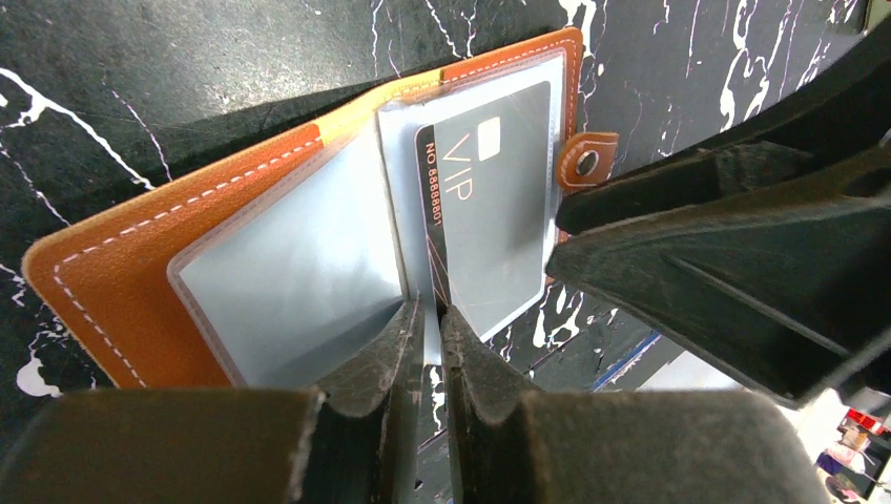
Would you say the dark card near (x=494, y=201) is left or right of the gripper?
A: left B: right
B

Along the tool's pointing axis, how far past the tip is the dark card near (x=494, y=201)?
A: 5.1 cm B: 2.3 cm
B

